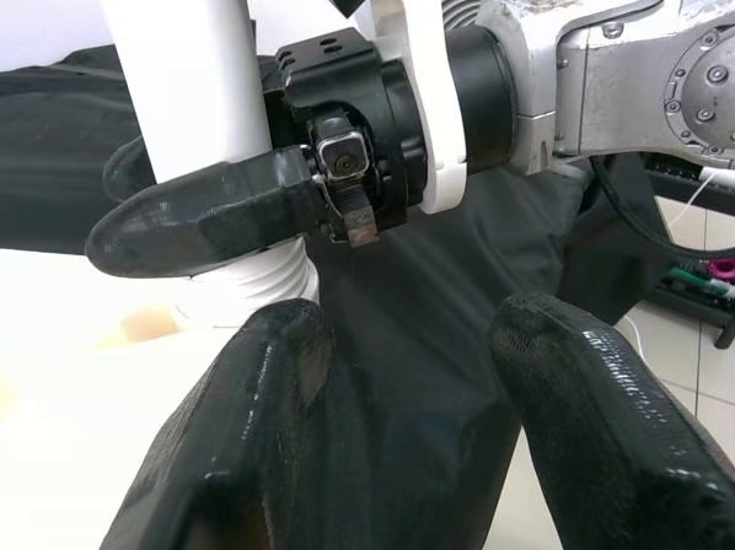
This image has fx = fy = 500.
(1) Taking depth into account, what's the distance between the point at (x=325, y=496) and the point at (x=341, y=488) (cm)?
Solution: 0.7 cm.
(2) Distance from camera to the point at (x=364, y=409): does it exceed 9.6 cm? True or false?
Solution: True.
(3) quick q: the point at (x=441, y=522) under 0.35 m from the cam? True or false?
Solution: True.
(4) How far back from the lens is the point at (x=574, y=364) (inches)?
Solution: 2.7 in.
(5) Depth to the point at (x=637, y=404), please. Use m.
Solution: 0.060 m.
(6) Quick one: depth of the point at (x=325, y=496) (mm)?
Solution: 180 mm.
